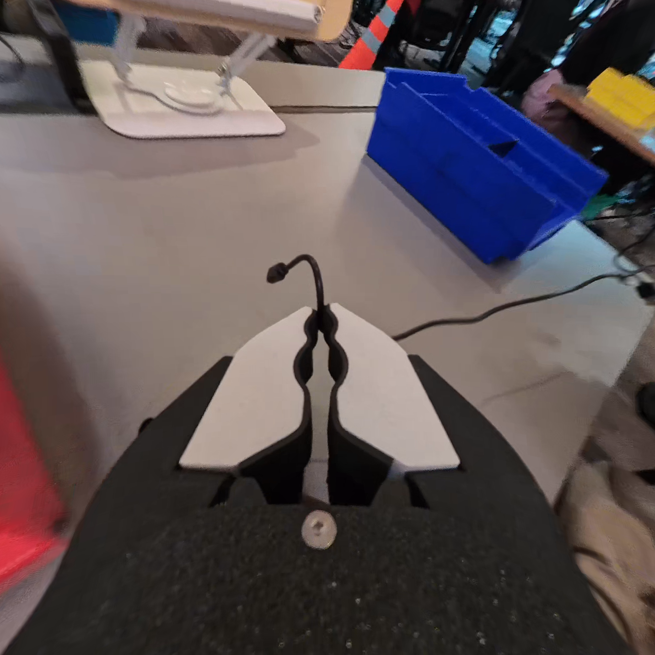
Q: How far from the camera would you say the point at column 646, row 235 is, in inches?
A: 93.3 inches
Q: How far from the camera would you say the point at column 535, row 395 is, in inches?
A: 11.5 inches
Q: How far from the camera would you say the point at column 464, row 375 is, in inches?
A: 11.0 inches
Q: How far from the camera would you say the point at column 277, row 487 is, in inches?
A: 7.1 inches
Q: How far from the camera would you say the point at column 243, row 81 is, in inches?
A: 18.2 inches
